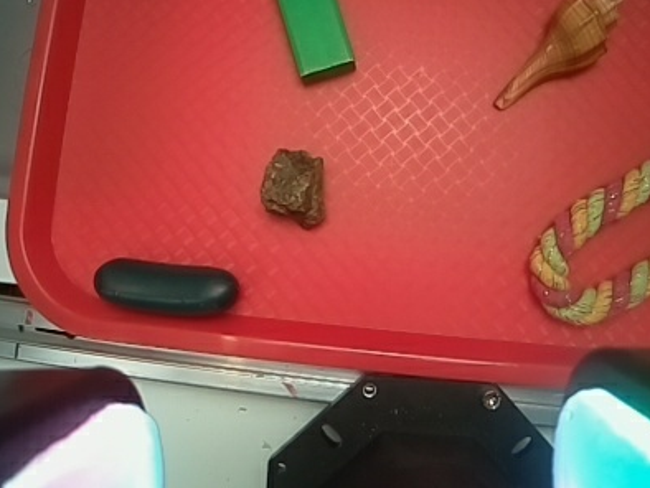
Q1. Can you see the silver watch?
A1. no

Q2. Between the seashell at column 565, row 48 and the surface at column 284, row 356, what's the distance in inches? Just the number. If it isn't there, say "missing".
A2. 8.2

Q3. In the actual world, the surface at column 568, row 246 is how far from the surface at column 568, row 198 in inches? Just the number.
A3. 1.1

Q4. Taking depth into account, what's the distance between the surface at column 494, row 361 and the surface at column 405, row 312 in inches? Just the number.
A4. 1.9

